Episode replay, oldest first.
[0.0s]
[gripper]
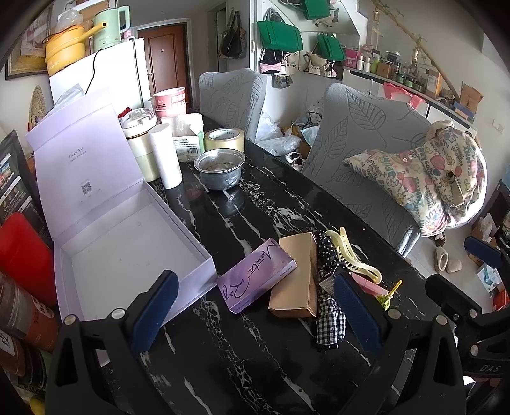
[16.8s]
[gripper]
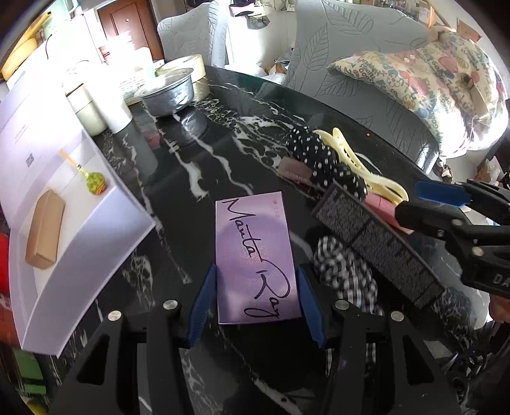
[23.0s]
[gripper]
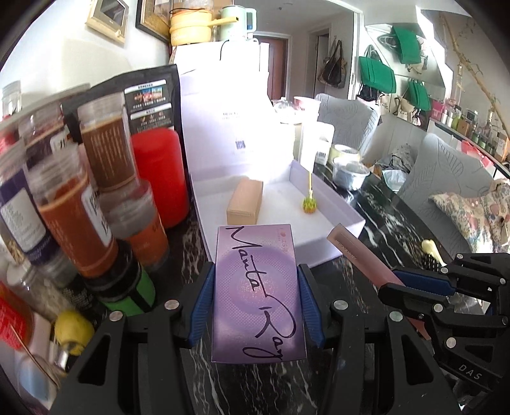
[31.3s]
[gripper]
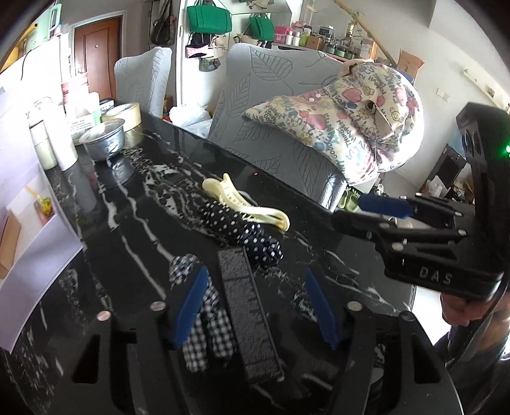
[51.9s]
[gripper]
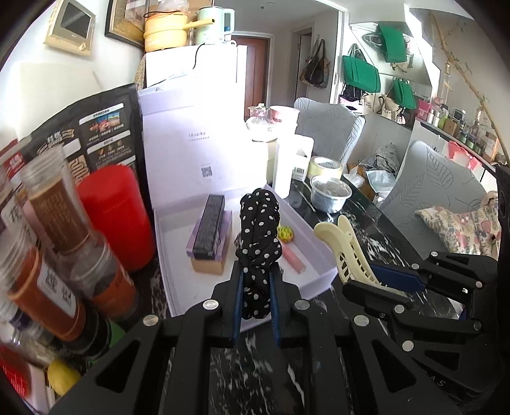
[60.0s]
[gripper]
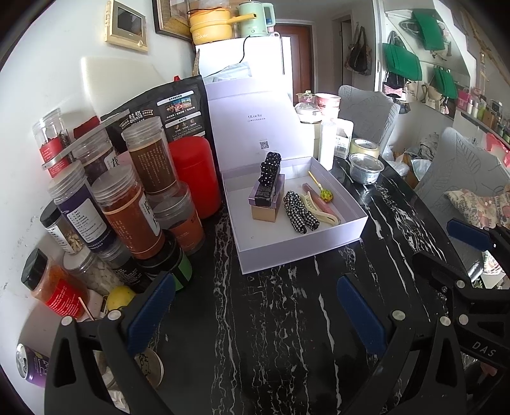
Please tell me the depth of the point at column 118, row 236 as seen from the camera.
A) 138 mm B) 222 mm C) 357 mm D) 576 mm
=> B
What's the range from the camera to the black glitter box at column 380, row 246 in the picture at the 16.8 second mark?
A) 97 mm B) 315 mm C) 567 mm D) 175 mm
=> A
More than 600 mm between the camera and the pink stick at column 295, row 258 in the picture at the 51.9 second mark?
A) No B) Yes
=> A
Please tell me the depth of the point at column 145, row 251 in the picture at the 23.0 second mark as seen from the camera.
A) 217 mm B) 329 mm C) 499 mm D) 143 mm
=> A
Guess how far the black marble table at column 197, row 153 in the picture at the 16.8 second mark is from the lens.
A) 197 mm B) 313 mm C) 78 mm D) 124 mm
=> A
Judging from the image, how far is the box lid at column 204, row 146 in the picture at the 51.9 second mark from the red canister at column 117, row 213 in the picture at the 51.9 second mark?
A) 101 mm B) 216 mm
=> B
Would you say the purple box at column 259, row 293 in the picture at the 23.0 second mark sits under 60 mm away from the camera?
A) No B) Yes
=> A
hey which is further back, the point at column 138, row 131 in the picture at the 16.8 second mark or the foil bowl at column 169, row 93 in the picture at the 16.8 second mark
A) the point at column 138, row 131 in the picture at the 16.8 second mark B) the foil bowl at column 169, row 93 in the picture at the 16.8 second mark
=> A
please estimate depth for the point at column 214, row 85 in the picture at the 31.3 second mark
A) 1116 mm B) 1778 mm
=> B
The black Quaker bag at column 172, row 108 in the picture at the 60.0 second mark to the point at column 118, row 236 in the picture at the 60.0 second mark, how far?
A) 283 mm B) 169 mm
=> A
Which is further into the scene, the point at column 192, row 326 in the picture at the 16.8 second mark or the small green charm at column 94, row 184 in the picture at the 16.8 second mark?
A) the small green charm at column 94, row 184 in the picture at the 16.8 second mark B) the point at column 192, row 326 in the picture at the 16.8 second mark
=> A
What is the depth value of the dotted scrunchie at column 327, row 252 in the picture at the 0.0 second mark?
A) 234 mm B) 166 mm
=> A
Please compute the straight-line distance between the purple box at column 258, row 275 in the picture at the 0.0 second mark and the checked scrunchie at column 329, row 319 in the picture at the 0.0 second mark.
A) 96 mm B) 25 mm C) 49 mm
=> A
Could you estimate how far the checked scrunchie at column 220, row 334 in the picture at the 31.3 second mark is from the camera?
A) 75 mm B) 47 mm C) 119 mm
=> C
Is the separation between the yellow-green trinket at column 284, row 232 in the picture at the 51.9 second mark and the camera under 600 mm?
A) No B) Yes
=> B
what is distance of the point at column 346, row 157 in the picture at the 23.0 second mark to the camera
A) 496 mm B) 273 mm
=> A
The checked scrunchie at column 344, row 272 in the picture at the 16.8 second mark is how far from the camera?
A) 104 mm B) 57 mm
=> A
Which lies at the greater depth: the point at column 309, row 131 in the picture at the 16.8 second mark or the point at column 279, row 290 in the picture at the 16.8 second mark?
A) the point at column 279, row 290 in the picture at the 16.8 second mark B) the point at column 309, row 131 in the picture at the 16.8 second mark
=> B
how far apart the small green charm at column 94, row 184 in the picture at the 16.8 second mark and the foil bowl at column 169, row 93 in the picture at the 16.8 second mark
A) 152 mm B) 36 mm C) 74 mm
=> A
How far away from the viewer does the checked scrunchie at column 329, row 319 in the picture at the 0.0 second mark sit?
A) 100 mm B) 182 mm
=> B
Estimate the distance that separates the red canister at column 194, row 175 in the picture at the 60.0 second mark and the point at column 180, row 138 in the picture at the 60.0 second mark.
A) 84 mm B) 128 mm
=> B
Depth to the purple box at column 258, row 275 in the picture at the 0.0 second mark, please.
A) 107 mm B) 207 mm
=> B
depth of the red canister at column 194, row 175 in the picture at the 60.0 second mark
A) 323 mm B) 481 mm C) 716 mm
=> A
